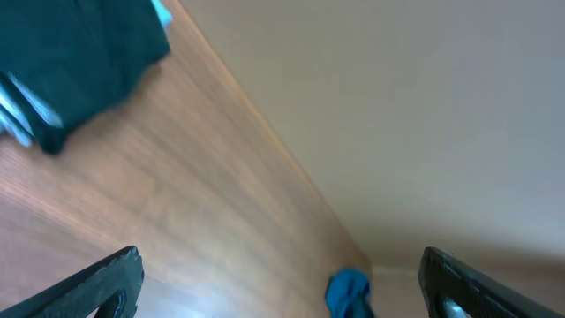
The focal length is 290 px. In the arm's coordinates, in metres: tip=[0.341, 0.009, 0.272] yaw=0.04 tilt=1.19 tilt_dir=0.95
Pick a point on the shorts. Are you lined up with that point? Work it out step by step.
Shorts: pixel (79, 61)
Where the gripper would land if lowered straight down: left of the image
Error right in the image ≈ -0.010 m (measured parallel to the ground, though from here the point appears right of the landing spot)
Error up in the image ≈ 0.171 m
Image right, in the arm's axes = (cos(yaw), sin(yaw)) = (cos(0.04), sin(0.04)) = (0.999, 0.040)
Image up, in the arm's axes = (-sin(yaw), cos(yaw)) = (-0.040, 0.999)
Move = error right × image right + error up × image up = -0.010 × (0.999, 0.040) + 0.171 × (-0.040, 0.999) = (-0.017, 0.170) m
New position = tip + move = (0.341, 0.009) + (-0.017, 0.170) = (0.324, 0.179) m
Distance to move = √((-0.017)² + 0.170²) = 0.171 m
Lined up (within 0.02 m)? 0.171 ≥ 0.02, so no
